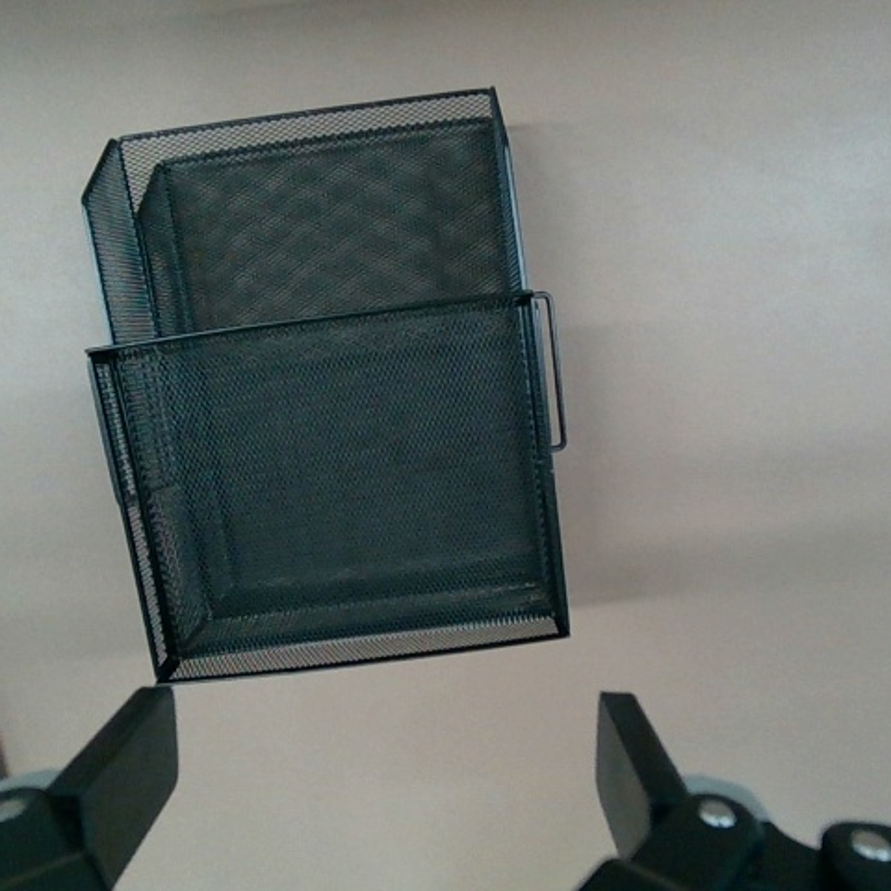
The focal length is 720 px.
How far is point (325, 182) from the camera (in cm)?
52.1
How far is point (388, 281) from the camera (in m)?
0.532
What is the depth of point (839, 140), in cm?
51.5
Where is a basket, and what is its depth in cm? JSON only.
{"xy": [335, 490], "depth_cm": 55.1}
